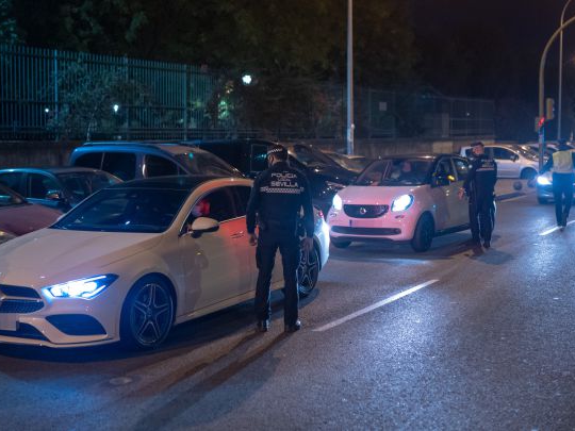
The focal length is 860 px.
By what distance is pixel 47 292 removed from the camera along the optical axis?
265 inches

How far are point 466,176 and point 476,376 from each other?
7702 mm

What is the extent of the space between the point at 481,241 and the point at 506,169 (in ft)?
68.1

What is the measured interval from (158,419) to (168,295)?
2005mm

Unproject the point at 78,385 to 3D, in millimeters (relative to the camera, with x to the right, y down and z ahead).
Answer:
(-1516, 1235, 6283)

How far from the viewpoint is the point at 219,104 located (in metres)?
26.7

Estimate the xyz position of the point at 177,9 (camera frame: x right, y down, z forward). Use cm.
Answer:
(-399, -748, 3131)

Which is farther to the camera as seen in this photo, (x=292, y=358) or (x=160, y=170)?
(x=160, y=170)

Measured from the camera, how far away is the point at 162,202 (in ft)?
26.7

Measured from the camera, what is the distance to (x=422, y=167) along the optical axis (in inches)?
550

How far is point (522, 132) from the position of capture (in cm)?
6937

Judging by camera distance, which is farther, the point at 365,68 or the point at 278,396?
the point at 365,68

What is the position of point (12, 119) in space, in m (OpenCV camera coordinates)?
(-5.98, -2.08, 18.86)

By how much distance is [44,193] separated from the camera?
12.9m

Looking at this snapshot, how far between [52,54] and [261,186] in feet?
43.3

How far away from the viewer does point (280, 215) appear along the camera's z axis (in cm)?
782

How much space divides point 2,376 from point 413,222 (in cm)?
765

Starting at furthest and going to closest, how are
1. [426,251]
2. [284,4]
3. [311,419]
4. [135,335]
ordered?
[284,4]
[426,251]
[135,335]
[311,419]

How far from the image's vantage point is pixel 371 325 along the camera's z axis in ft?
27.0

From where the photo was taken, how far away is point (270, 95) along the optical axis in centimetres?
3024

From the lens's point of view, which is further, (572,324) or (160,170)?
(160,170)

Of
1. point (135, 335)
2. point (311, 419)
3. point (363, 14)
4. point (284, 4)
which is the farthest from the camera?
point (363, 14)

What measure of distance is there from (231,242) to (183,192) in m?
0.66
